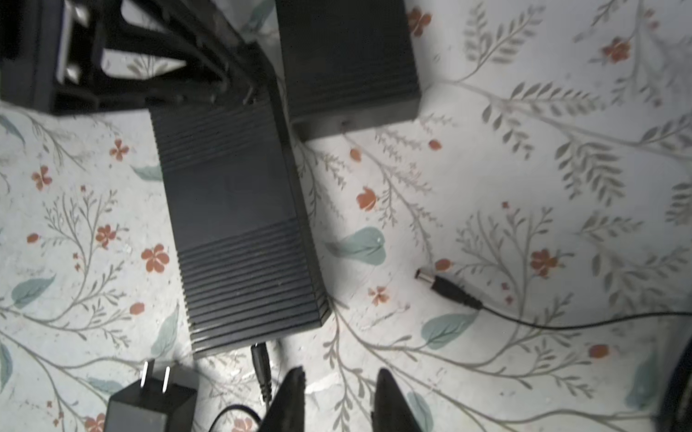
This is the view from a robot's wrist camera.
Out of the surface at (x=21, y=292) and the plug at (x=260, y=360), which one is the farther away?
I think the surface at (x=21, y=292).

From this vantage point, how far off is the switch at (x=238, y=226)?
Maybe 6.1 in.

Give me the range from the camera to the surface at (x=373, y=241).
Somewhere near 6.8 in.

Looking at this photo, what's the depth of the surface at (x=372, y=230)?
It's about 6.8 in away.

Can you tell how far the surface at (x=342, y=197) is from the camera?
About 6.9 in.

